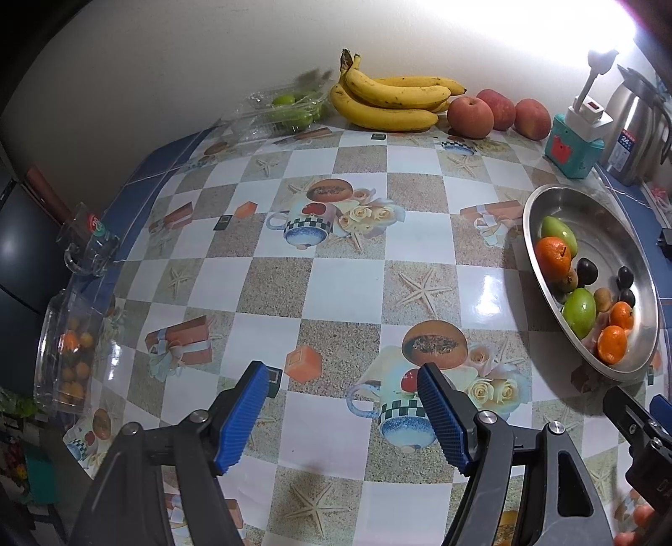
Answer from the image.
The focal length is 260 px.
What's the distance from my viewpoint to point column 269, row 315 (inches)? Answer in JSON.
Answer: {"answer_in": 8.8}
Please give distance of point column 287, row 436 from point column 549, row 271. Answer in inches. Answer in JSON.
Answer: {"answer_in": 10.1}
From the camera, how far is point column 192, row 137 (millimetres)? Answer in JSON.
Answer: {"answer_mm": 461}
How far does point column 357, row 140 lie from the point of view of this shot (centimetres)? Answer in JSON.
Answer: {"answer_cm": 32.0}
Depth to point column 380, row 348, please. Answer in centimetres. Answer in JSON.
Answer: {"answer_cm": 19.6}
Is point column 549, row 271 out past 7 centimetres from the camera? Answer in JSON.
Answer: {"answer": true}
